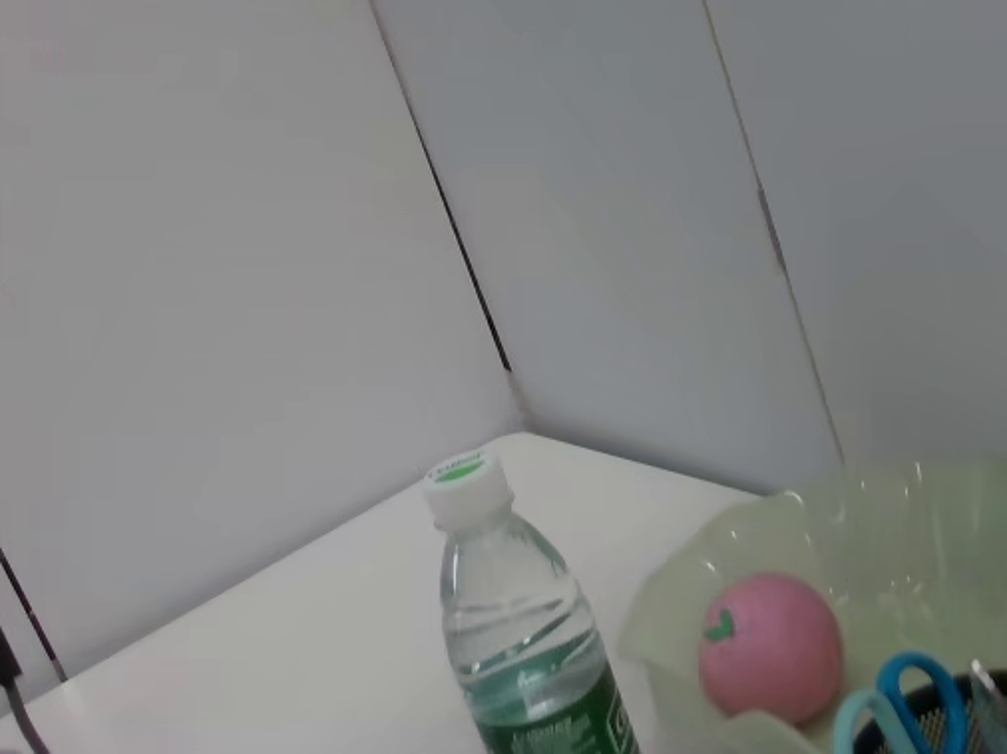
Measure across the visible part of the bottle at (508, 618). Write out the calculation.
Real span ≈ 5.8 cm
Endpoints: (444, 640), (583, 593)
Apparent span = √((583 − 444)² + (640 − 593)²) = 147 px
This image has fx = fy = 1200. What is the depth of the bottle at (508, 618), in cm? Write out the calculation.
Depth = focal length × real span / apparent span = 1200 × 5.8 / 147 = 47.3 cm
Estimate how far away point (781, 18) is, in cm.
58.0
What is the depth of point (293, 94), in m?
0.911
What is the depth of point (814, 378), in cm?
67.5
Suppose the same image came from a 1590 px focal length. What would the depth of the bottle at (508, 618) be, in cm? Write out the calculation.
Depth = focal length × real span / apparent span = 1590 × 5.8 / 147 = 62.7 cm
